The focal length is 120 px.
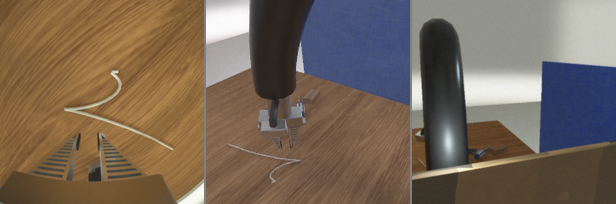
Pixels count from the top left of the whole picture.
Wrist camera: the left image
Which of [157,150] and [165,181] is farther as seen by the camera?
[165,181]

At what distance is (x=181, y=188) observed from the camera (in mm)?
277

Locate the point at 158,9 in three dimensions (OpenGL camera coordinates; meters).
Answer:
(0.089, 0.138, -0.125)

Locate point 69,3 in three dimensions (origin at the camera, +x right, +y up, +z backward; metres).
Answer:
(-0.041, 0.132, -0.113)

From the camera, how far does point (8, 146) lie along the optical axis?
159 mm

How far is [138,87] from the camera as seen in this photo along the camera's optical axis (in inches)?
6.08

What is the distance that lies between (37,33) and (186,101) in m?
0.25

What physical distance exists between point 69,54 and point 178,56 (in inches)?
6.39

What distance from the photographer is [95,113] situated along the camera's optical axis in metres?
0.16

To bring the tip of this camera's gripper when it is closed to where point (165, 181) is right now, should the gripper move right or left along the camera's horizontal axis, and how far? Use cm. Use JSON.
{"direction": "right", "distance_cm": 19.2}

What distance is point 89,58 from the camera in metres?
0.14

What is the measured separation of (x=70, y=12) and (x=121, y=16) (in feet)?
0.22

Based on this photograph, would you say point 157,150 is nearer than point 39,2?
No

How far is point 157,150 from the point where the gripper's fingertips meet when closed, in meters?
0.14

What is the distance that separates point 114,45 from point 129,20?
0.146 feet

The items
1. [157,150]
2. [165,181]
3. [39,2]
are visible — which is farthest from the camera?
[165,181]

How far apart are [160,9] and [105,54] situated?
121 mm

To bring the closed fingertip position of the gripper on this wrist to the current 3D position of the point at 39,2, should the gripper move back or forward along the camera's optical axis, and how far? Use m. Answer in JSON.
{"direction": "back", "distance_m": 0.037}

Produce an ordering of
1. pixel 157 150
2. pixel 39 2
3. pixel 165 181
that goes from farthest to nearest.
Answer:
1. pixel 165 181
2. pixel 157 150
3. pixel 39 2

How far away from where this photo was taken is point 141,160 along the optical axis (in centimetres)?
19.4

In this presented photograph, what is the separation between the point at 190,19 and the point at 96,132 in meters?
0.26

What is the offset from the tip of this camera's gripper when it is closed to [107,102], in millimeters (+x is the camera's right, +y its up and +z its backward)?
(24, 41, -14)

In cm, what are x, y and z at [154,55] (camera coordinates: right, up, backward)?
(7.5, 6.5, -14.5)

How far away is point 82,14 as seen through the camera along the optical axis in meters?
0.12

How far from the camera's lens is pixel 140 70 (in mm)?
149

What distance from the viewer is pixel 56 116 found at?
0.504ft
